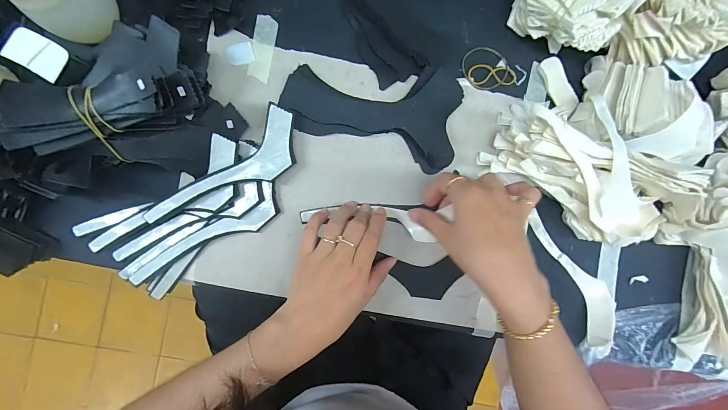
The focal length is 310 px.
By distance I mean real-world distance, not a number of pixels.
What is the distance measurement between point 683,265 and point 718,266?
29 mm

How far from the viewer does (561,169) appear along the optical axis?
1.053ft

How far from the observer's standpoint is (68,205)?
32.2cm

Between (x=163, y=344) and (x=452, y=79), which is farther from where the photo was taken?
(x=163, y=344)

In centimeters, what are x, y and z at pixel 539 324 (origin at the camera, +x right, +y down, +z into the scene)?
(13.8, 9.4, 24.5)

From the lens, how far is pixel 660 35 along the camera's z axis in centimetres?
31.6

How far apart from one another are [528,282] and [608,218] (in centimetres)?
15.4

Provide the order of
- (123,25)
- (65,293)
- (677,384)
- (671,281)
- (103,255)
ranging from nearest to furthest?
(123,25), (103,255), (671,281), (677,384), (65,293)

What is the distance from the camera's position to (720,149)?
378mm

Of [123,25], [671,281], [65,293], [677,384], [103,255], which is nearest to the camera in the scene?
[123,25]

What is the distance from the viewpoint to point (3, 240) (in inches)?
11.71

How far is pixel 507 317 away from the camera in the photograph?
0.249 metres

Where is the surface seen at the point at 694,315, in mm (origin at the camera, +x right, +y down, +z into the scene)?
(383, 128, 362)

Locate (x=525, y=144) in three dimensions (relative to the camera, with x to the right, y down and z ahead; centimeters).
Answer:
(16.6, -6.2, 32.0)

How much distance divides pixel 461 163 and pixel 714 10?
0.252 meters

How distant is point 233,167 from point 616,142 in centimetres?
38.0

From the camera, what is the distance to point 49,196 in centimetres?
29.9

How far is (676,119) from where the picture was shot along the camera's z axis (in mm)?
309

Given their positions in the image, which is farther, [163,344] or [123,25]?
[163,344]

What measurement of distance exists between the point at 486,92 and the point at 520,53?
0.062 meters

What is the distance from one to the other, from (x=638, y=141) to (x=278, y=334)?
0.408 m

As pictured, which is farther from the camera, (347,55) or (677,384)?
(677,384)

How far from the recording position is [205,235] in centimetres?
33.3
